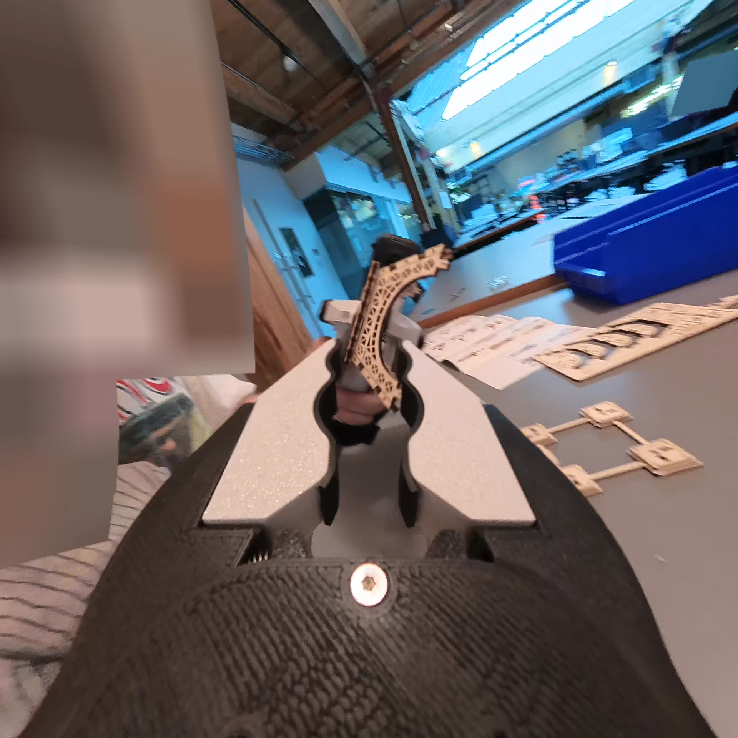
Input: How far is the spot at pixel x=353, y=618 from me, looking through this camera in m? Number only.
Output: 0.05
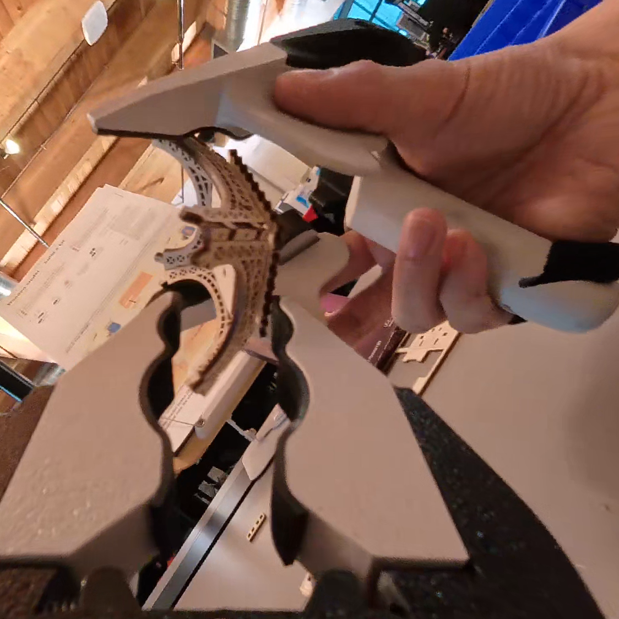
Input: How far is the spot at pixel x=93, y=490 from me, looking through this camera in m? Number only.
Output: 0.06
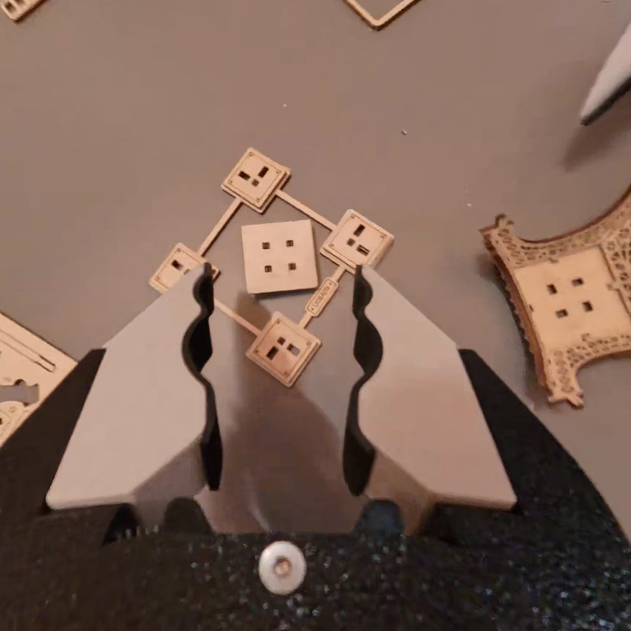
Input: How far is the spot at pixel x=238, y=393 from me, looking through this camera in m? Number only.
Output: 0.17
